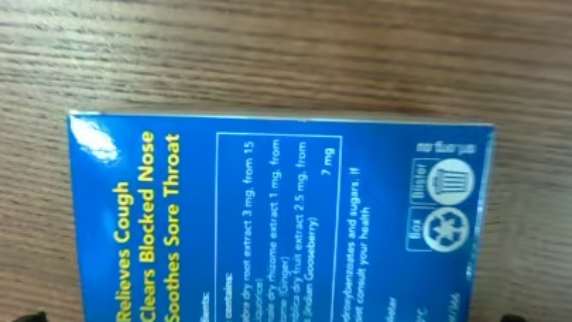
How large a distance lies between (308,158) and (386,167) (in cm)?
1.5

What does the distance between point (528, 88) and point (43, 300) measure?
0.466ft

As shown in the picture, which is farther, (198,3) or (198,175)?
(198,3)

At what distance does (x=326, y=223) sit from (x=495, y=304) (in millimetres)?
67

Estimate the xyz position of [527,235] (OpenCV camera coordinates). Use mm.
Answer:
(64, 20, 122)

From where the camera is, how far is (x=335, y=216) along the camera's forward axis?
88 mm

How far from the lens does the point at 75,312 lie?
126mm

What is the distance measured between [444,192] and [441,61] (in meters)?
0.042

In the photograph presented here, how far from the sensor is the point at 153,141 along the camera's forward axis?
8.6 cm

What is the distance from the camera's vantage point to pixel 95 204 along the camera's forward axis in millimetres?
87

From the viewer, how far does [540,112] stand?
0.386ft

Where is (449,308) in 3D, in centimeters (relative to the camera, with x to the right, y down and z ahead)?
(3.3, 3.0, 9.1)

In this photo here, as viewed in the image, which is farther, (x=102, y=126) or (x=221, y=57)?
(x=221, y=57)

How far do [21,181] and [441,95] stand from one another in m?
0.112

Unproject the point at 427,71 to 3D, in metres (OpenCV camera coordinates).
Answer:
(0.035, -0.022, 0.116)

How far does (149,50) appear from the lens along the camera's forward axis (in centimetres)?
11.6

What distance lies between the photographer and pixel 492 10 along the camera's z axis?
4.49 inches

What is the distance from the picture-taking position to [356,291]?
0.090m

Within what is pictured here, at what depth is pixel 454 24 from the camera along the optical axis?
11.5 centimetres

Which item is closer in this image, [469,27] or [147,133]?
[147,133]

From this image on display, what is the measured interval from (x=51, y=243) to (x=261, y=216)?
0.070 meters
